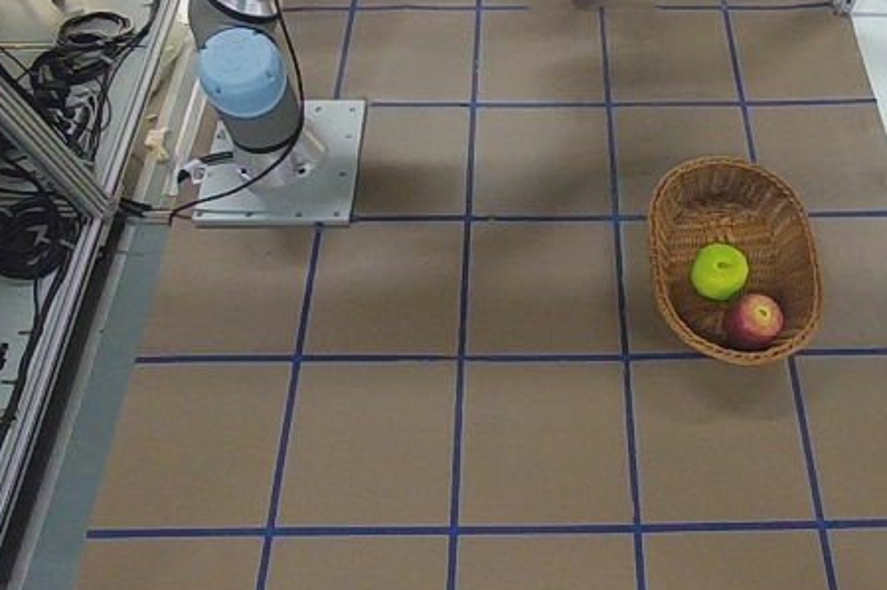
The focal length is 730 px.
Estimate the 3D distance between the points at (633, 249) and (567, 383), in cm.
24.4
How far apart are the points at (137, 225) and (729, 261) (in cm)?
181.4
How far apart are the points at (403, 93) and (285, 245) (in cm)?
35.3
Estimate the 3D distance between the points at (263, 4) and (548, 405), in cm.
72.7
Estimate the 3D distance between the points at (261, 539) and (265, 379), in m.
0.219
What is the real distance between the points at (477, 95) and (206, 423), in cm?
69.4
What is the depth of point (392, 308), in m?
1.105
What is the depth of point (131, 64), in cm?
223.7
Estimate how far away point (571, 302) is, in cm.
110.6
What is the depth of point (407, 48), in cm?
136.5
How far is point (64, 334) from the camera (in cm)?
181.6
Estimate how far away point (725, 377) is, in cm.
104.5
